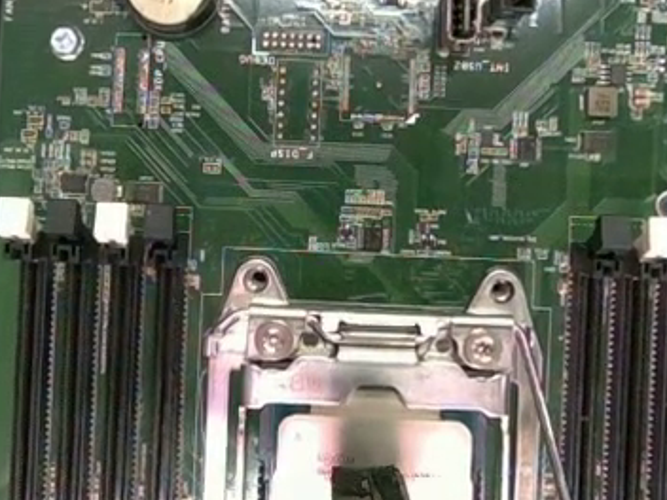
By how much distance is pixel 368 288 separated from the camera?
0.173 m

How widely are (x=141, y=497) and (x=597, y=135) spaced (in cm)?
13.2

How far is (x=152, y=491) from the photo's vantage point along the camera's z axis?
174 millimetres

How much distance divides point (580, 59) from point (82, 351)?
0.432 ft

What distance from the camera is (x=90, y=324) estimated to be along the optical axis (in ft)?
0.555

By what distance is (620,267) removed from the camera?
0.530 ft

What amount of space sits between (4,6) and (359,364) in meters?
0.115

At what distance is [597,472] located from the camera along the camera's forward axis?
0.174m

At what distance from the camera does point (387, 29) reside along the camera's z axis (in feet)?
0.555

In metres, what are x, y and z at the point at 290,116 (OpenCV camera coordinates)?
(-0.010, -0.031, 0.170)

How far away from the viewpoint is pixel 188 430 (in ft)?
0.567

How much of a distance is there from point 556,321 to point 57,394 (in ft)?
0.373

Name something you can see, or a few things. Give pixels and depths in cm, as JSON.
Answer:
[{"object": "silvery metal frame cover", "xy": [370, 366], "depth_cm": 16.8}]

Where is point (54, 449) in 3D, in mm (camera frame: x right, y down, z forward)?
(-63, 45, 172)

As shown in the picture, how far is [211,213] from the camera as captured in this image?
0.171 metres
